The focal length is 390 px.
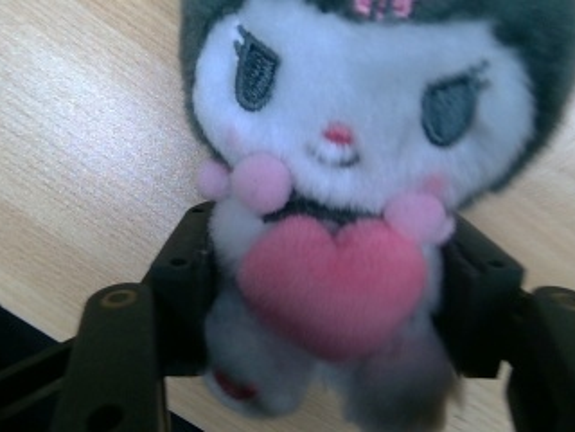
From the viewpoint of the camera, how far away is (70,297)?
0.122 metres

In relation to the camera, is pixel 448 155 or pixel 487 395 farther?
pixel 487 395

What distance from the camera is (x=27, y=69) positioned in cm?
10.7

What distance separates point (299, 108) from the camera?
6.7 centimetres

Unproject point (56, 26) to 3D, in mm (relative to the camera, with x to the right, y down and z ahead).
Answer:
(-62, -51, 104)

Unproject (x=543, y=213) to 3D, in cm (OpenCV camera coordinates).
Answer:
(7.2, -0.1, 10.9)

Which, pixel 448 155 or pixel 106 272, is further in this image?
pixel 106 272

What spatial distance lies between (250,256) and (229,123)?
0.025 metres

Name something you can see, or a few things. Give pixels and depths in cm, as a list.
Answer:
- small plush toy (354, 135): 6.6 cm

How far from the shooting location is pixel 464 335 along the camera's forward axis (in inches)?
2.91

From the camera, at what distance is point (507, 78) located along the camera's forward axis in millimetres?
62

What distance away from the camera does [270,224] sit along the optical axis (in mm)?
72

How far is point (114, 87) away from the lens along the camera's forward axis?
0.107m

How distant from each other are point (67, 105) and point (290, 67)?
7.6 centimetres

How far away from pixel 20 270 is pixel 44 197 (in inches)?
1.02

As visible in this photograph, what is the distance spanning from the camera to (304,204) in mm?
71

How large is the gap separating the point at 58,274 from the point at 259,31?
3.92 inches

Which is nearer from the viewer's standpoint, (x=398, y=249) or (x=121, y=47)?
(x=398, y=249)
